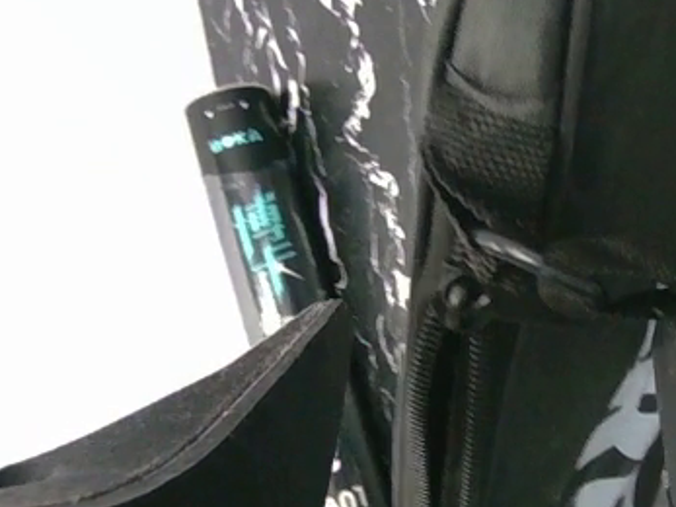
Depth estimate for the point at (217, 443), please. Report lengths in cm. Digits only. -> 8.8
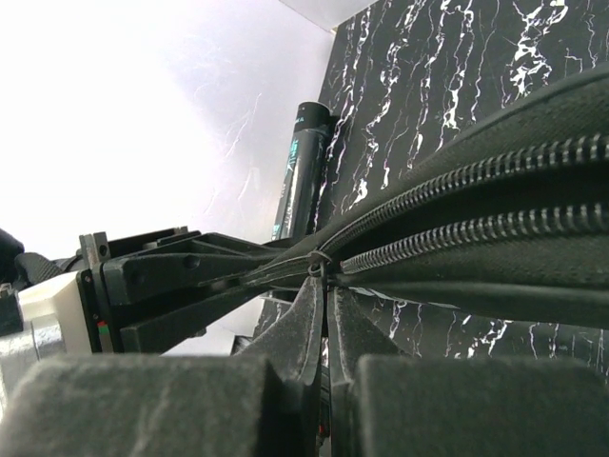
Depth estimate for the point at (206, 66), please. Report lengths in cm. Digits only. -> 85.2
